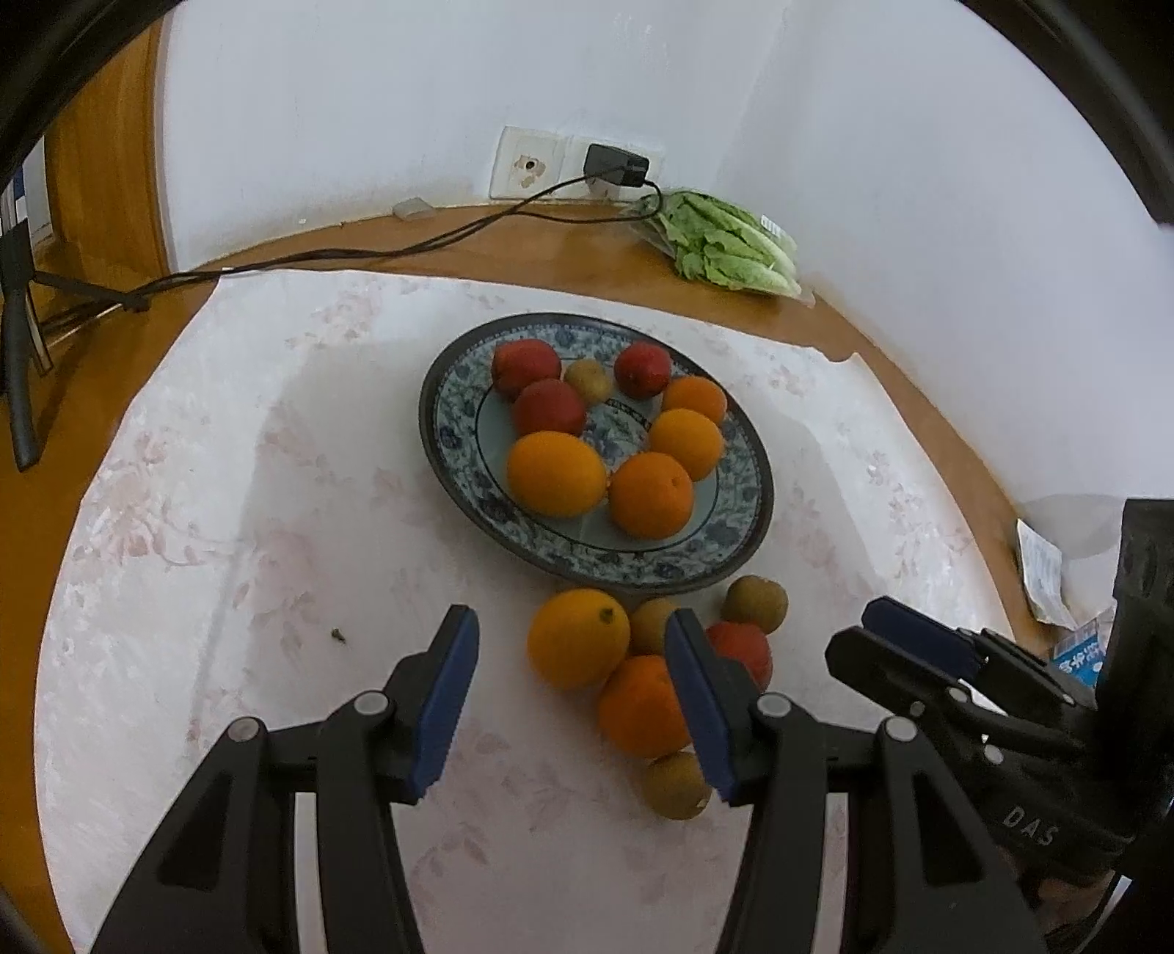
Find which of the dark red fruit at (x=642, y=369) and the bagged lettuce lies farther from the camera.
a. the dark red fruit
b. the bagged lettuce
b. the bagged lettuce

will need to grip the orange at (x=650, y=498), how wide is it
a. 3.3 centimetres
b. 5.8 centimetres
a. 3.3 centimetres

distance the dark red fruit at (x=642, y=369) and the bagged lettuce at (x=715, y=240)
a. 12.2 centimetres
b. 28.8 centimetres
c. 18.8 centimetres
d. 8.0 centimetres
b. 28.8 centimetres

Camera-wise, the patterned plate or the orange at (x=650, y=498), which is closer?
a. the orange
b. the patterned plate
a. the orange

